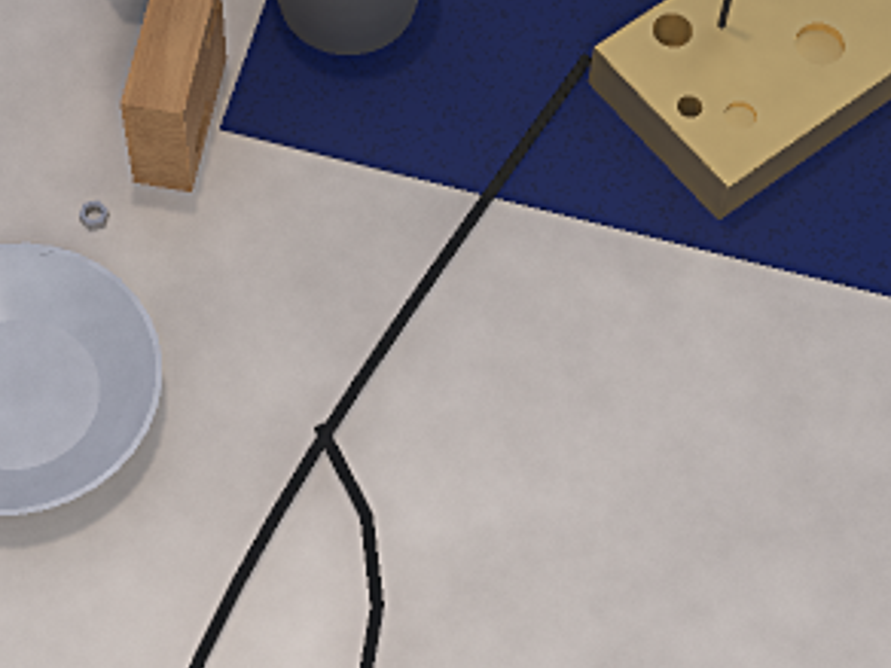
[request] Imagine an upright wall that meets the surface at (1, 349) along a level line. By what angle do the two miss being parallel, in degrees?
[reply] 90
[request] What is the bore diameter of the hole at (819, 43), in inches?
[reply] 1
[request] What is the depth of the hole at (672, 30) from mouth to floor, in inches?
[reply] 1
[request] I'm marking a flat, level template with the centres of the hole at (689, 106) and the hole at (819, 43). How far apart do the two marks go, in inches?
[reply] 3
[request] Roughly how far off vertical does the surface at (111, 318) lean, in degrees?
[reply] 52
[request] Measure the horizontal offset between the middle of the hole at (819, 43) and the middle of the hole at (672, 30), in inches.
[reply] 3
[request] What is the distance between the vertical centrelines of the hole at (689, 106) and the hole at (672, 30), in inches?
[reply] 2
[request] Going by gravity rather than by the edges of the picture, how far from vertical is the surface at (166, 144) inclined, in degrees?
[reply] 0
